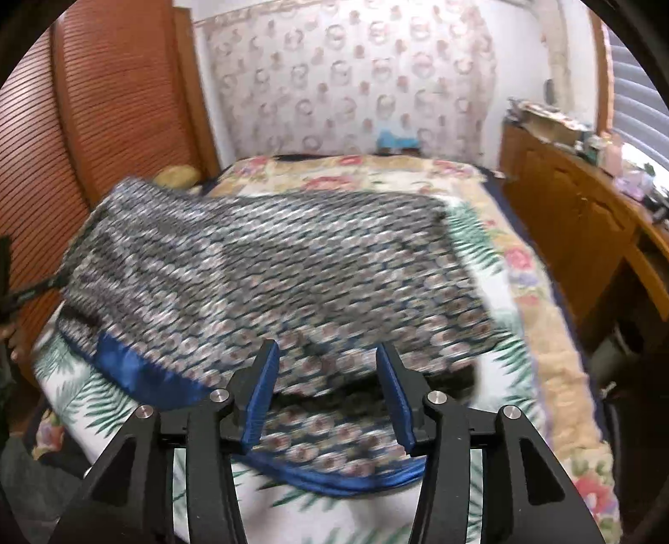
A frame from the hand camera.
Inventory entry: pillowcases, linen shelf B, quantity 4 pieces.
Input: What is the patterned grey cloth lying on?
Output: On the bed
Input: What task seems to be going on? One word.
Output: Folding
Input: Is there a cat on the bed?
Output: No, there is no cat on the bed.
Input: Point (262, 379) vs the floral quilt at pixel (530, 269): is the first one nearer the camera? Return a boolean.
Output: true
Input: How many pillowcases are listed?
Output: The entry lists 4 pieces.
